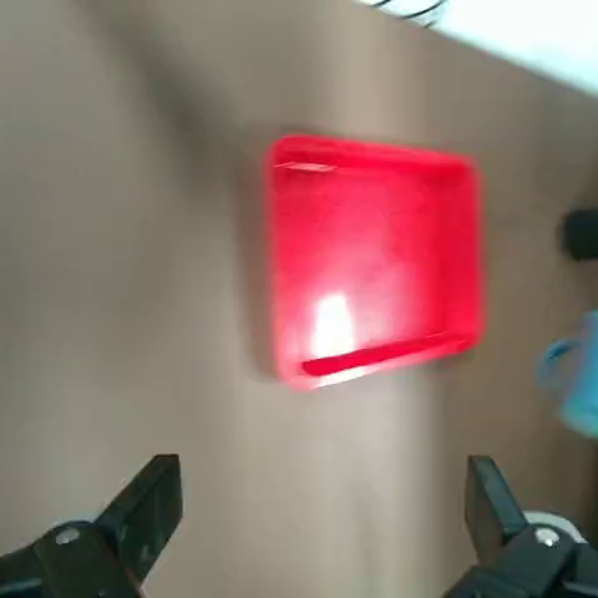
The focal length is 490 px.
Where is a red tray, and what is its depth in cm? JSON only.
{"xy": [376, 256], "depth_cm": 61.6}
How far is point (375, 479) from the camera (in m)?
0.629
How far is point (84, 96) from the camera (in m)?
0.398
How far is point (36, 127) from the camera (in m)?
0.378
